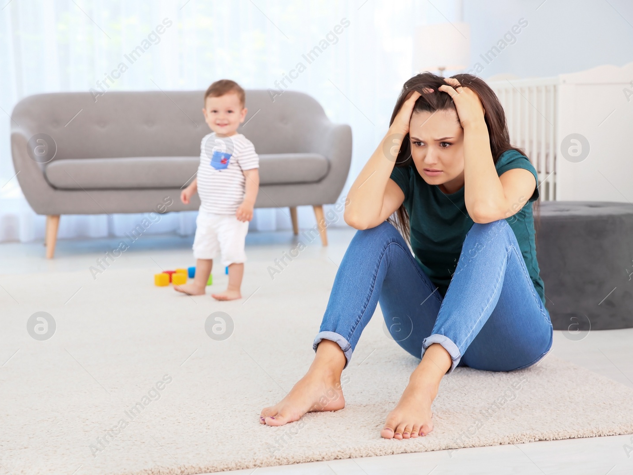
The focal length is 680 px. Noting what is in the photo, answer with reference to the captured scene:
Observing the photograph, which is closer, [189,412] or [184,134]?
[189,412]

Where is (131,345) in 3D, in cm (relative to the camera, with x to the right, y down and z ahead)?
(-48, 28, 175)

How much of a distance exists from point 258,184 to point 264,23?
2060 mm

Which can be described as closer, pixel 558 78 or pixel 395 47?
pixel 558 78

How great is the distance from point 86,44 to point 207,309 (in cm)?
239

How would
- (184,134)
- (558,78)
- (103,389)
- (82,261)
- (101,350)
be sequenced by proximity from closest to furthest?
(103,389), (101,350), (558,78), (82,261), (184,134)

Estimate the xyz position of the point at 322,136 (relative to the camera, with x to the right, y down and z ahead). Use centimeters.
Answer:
(3, -55, 364)

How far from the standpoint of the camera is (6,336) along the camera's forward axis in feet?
6.01

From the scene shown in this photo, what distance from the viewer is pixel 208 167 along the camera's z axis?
7.82ft

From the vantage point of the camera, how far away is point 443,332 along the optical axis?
3.62 feet

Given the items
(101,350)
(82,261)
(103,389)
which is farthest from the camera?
(82,261)

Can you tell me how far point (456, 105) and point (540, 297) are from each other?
44 centimetres

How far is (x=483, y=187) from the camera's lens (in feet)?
3.82

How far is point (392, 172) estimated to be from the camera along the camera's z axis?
136 centimetres

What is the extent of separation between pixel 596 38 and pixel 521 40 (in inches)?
27.0

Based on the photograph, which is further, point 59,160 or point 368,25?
point 368,25

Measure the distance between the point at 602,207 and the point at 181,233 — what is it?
8.69ft

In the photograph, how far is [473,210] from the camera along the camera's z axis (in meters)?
1.14

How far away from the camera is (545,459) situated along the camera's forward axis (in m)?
1.05

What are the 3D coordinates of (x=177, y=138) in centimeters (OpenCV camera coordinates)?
(-78, -56, 379)

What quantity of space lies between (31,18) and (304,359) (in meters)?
3.09

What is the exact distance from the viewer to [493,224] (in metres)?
1.15

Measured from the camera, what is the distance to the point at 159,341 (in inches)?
70.1
